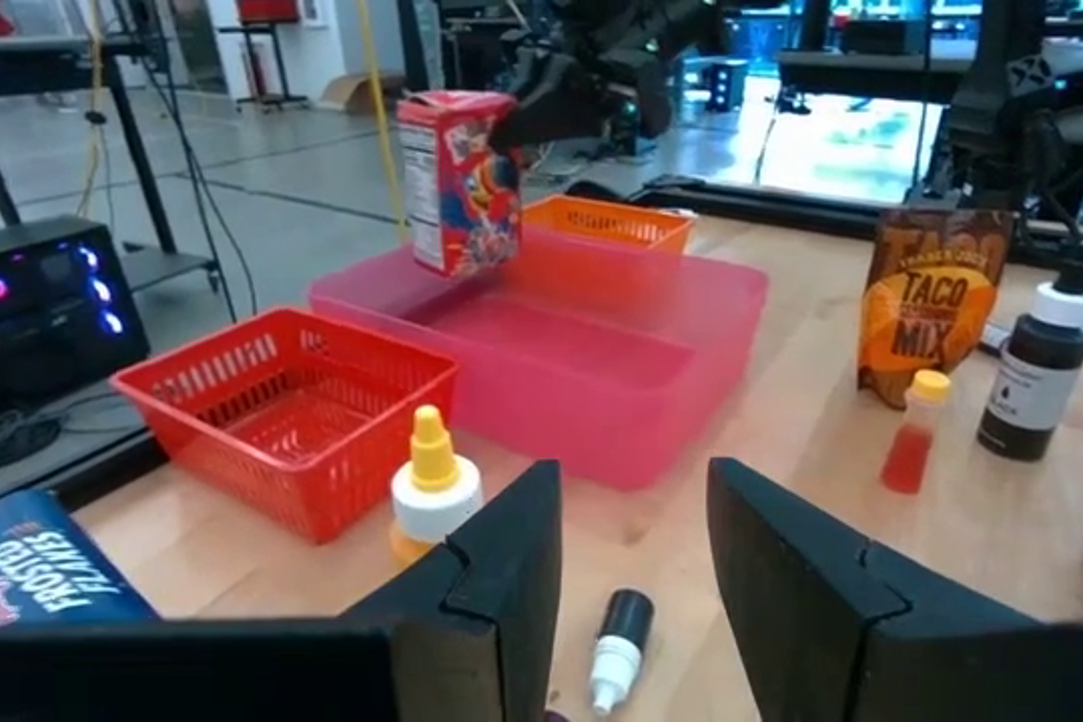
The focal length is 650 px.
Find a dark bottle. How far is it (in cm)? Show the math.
Pixel: (1043, 351)
Opposite edges: (1005, 457), (1078, 261)
Size in pixels = sqrt((1078 - 1005)^2 + (457 - 261)^2) = 209 px
Actual size: about 11.0 cm
Distance from the camera = focal length * actual size / size in pixels = 650 * 11.0 / 209 = 34.2 cm
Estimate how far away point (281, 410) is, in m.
0.402
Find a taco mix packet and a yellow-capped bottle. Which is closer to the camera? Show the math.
Taco mix packet: pixel (941, 247), depth: about 37.2 cm
Yellow-capped bottle: pixel (438, 498), depth: about 19.2 cm
Compare the depths: 19.2 < 37.2
Answer: yellow-capped bottle
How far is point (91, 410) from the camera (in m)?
1.933
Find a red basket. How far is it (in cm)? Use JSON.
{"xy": [277, 404], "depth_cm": 40.8}
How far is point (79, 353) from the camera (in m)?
2.050
